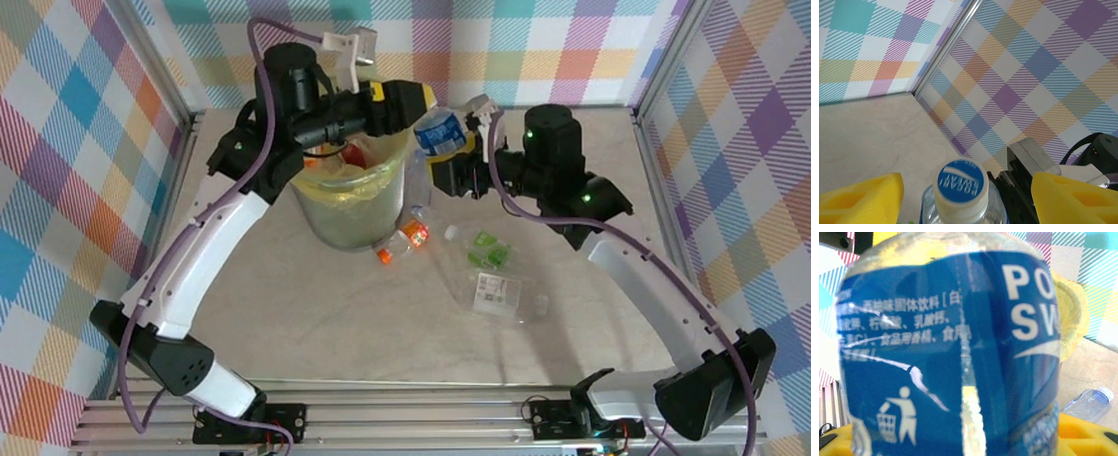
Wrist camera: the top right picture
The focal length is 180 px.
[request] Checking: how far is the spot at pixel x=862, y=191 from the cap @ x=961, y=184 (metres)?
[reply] Best guess: 0.049 m.
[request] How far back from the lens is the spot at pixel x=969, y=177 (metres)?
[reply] Looks like 0.102 m.
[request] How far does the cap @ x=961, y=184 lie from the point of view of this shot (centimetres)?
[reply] Depth: 10.1 cm.
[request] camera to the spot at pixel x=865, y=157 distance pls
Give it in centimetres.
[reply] Roughly 53.5 cm.
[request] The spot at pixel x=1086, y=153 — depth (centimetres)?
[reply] It's roughly 19.3 cm from the lens.
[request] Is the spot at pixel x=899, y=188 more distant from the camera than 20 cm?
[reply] No
